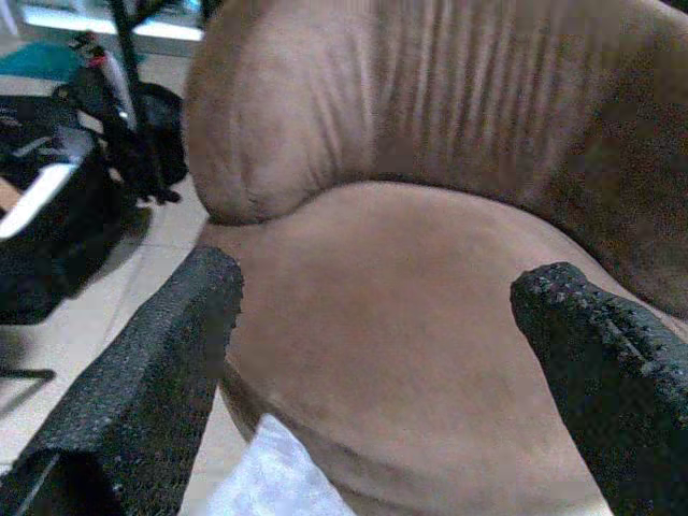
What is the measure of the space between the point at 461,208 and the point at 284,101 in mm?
364

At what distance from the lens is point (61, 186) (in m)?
0.991

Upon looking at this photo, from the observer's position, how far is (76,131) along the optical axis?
1130 mm

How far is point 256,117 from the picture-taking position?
0.619 m

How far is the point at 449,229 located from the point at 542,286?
643mm

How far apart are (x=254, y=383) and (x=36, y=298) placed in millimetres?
700

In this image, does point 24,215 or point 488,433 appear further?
point 24,215

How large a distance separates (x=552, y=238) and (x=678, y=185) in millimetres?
197

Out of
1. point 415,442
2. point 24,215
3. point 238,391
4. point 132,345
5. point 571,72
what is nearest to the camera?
point 132,345

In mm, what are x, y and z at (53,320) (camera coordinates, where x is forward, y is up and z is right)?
(1008, -148, -658)

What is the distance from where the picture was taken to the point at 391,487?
545 millimetres

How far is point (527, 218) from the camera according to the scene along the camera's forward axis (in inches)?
31.65

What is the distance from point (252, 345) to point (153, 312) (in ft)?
1.642

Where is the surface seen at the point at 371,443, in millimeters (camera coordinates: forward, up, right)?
(500, -214, 36)

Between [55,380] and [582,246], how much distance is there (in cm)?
105.8

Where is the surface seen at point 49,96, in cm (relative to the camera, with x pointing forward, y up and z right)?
(111.3, 40.8, -73.5)

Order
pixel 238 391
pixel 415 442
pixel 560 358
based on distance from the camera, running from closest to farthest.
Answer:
pixel 560 358 → pixel 415 442 → pixel 238 391

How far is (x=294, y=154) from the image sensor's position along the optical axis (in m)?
0.690

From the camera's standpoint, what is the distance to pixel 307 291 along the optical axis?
1.946 ft

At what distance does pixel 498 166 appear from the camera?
2.603 ft

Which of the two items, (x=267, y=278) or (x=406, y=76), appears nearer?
(x=267, y=278)

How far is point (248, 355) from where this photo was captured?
0.555m

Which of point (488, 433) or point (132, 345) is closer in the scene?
point (132, 345)
